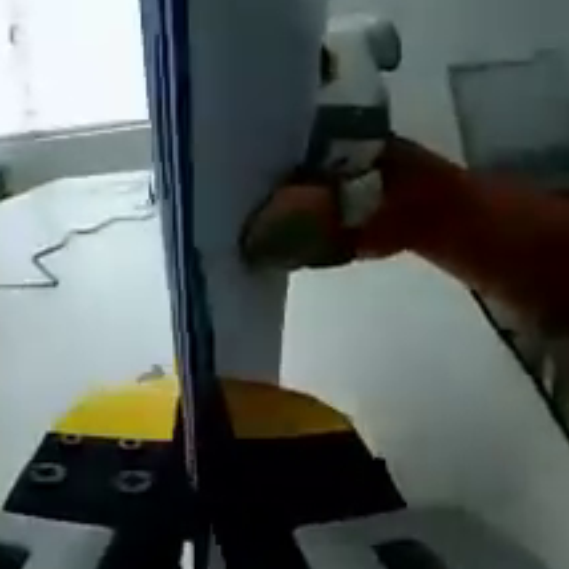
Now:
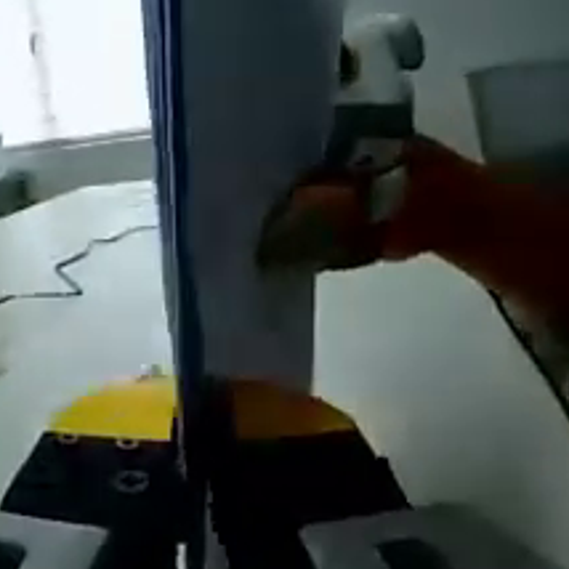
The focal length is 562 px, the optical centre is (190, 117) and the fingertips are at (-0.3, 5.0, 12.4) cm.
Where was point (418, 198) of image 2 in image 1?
[392, 201]
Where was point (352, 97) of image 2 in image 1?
[331, 98]
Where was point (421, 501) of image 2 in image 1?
[416, 501]
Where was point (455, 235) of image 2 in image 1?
[434, 234]
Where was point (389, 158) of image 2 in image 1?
[364, 160]
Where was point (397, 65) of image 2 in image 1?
[375, 66]
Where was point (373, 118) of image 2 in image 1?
[353, 119]
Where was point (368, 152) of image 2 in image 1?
[343, 155]
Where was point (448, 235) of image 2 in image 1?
[425, 234]
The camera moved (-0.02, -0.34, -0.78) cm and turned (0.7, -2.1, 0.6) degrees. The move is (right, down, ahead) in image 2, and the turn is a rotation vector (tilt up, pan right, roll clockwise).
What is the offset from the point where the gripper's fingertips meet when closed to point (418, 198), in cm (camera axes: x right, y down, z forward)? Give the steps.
Same point in image 1: (392, 201)
Lens distortion: too large to triangulate
Depth ~ 31.7 cm
Right of the camera ~ 13.8 cm
Down from the camera ~ 4.9 cm
Offset = (right, down, depth) - fingertips = (13.8, 4.9, 31.7) - (-0.3, 5.0, 12.4) = (14.1, -0.1, 19.3) cm
Between the fingers? no
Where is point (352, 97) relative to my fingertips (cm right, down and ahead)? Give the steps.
Same point in image 1: (331, 98)
Lens distortion: small
With the camera's turn undone = (331, 98) rotated by (-0.7, 2.1, -0.6) degrees = (353, 103)
Parallax in y = 103 - 97 = 6 px, too small to triangulate
Depth ~ 29.0 cm
Right of the camera ~ 8.6 cm
Down from the camera ~ -1.1 cm
Offset = (right, down, depth) - fingertips = (8.6, -1.1, 29.0) - (-0.3, 5.0, 12.4) = (8.9, -6.1, 16.6) cm
Between the fingers? no
